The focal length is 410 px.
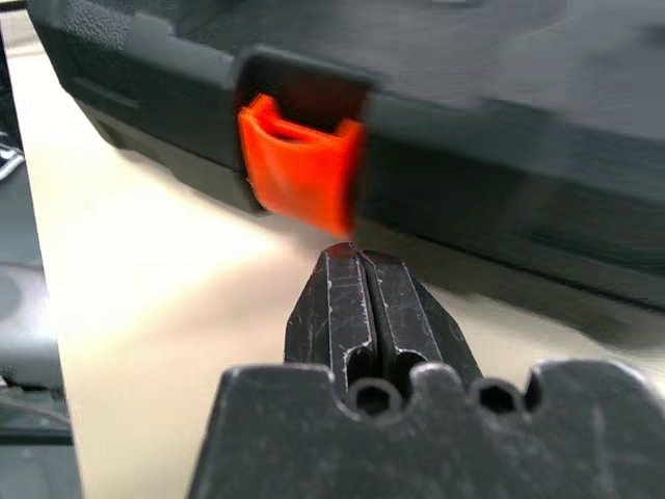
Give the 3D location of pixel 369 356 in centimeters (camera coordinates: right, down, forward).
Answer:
(0.6, 1.7, 6.2)

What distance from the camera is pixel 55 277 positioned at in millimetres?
135

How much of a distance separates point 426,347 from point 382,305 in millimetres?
11

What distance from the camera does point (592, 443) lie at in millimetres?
43

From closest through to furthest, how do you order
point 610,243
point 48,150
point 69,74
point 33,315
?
1. point 610,243
2. point 69,74
3. point 48,150
4. point 33,315

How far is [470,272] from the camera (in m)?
0.10

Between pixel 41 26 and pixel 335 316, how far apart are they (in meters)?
0.13

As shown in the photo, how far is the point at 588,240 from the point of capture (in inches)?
3.12

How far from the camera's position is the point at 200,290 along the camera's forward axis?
130mm

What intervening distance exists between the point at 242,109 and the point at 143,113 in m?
0.04

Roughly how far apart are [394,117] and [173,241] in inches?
3.71

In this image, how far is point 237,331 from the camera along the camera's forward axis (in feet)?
0.40

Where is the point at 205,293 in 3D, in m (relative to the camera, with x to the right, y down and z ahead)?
(-0.038, 0.016, 0.130)

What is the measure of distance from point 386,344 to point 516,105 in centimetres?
5.1

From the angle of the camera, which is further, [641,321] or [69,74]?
[69,74]

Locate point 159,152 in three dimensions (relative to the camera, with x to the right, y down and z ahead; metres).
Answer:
(-0.058, -0.032, 0.142)

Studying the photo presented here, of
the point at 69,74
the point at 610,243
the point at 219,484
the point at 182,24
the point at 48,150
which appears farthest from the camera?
the point at 48,150

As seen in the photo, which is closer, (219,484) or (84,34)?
(219,484)

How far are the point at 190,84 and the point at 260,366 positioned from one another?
0.255 feet

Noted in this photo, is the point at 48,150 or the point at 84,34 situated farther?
the point at 48,150

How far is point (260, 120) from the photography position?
0.313 ft

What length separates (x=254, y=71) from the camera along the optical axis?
0.10 meters

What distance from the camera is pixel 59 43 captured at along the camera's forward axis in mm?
123
